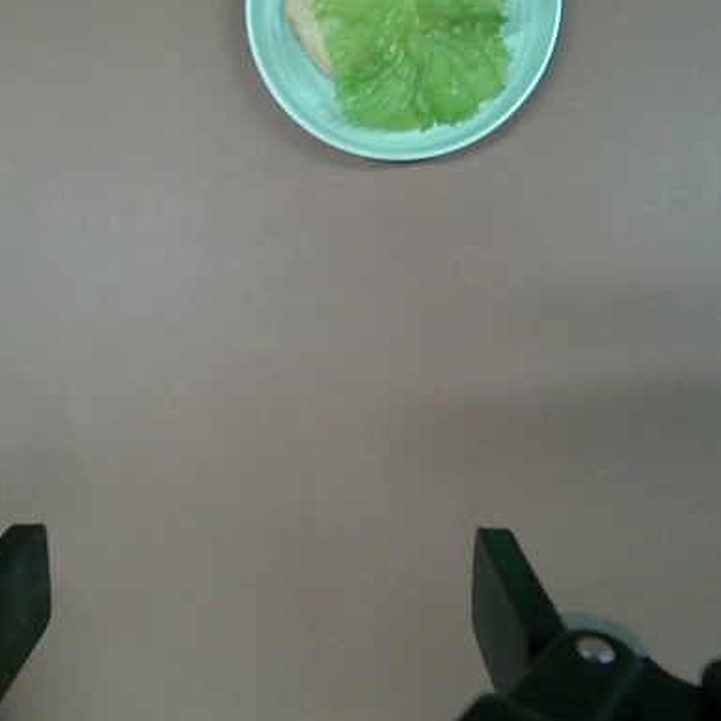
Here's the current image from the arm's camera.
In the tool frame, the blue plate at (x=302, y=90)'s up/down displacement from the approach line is 17 cm up.
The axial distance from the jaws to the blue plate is 33 cm.
